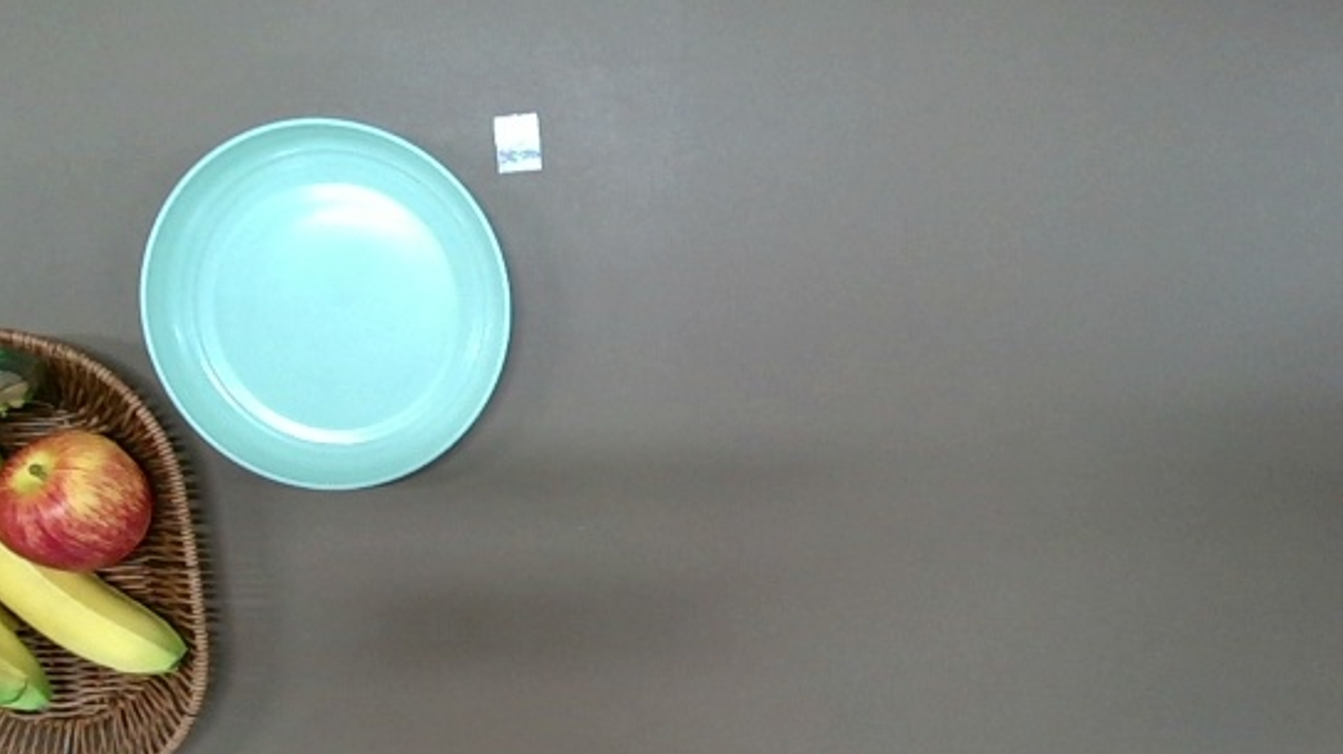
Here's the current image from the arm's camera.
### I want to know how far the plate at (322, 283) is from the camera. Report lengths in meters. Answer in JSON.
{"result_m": 0.530}

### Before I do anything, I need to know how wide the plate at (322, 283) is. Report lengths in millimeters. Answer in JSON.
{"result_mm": 198}

